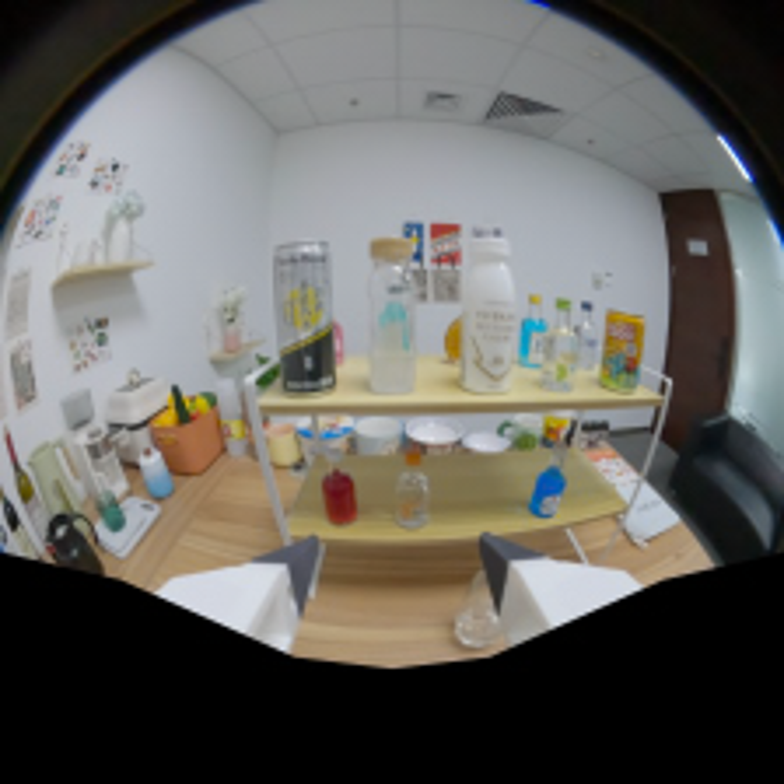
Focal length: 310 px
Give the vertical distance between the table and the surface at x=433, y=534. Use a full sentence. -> Measured up from the table, the surface at x=433, y=534 is at 0.160 metres.
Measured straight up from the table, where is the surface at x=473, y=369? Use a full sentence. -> Relative to the table, the height of the surface at x=473, y=369 is 0.354 metres.
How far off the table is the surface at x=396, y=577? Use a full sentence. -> The surface at x=396, y=577 is 0.000 metres above the table.
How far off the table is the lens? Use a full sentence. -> The camera is 0.428 metres above the table.
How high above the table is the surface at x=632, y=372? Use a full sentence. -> Measured up from the table, the surface at x=632, y=372 is at 0.357 metres.
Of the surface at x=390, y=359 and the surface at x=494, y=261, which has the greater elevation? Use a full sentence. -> The one that's higher is the surface at x=494, y=261.
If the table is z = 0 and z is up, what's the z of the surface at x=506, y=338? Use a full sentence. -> Relative to the table, the height of the surface at x=506, y=338 is 0.385 metres.
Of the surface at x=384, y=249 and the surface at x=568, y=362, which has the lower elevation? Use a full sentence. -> Of the surface at x=384, y=249 and the surface at x=568, y=362, the surface at x=568, y=362 is lower.
